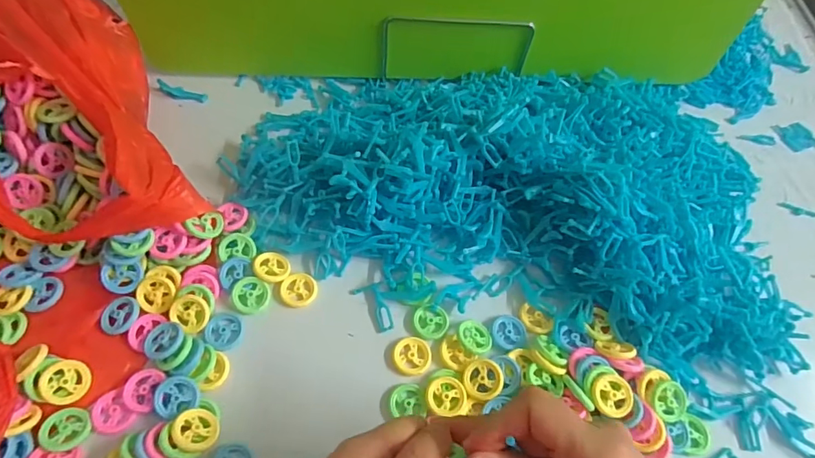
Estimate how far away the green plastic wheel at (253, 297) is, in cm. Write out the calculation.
Edge pixels: (230, 295), (271, 295)
True span ≈ 3.3 cm
Span in pixels = 271 − 230 = 41 px
Focal length ≈ 480 px
Depth = focal length × true span / span in pixels = 480 × 3.3 / 41 = 38.6 cm
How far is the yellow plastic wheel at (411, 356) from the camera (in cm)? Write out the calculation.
Edge pixels: (391, 356), (432, 356)
True span ≈ 3.2 cm
Span in pixels = 432 − 391 = 41 px
Depth = focal length × true span / span in pixels = 480 × 3.2 / 41 = 37.5 cm
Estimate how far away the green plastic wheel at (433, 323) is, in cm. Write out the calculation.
Edge pixels: (412, 322), (449, 322)
True span ≈ 3.0 cm
Span in pixels = 449 − 412 = 37 px
Depth = focal length × true span / span in pixels = 480 × 3.0 / 37 = 38.9 cm
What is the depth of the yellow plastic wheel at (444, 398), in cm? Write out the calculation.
Edge pixels: (424, 396), (467, 396)
True span ≈ 3.1 cm
Span in pixels = 467 − 424 = 43 px
Depth = focal length × true span / span in pixels = 480 × 3.1 / 43 = 34.6 cm
